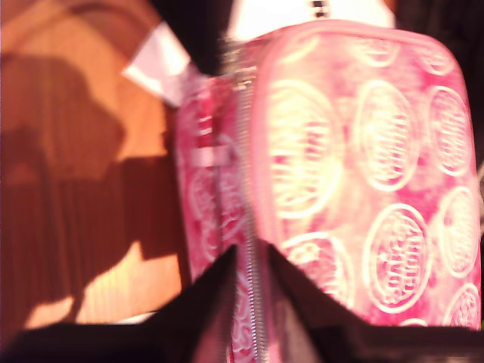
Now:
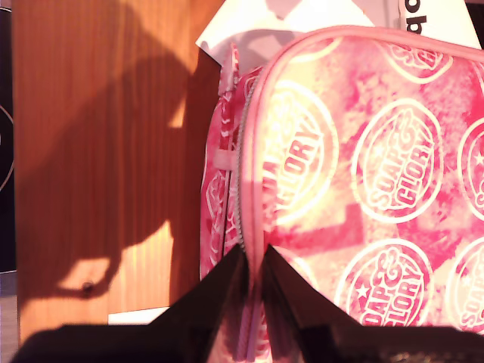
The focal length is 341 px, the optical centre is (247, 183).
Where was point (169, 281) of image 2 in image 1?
hidden
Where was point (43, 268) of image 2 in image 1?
out of view
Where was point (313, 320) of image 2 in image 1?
on the gripper
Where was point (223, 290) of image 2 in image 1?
on the gripper
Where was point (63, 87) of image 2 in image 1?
out of view
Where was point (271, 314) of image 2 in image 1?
on the gripper
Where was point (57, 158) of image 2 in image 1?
out of view
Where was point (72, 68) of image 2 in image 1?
out of view
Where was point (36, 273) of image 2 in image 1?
out of view
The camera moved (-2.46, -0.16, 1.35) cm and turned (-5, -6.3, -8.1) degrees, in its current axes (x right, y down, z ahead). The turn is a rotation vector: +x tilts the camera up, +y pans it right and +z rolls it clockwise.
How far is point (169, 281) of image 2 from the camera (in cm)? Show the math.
Match in image 1: hidden, so can't triangulate
Depth ≈ 21.7 cm
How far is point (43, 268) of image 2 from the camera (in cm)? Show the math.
Match in image 1: out of view, so can't triangulate
Depth ≈ 18.9 cm
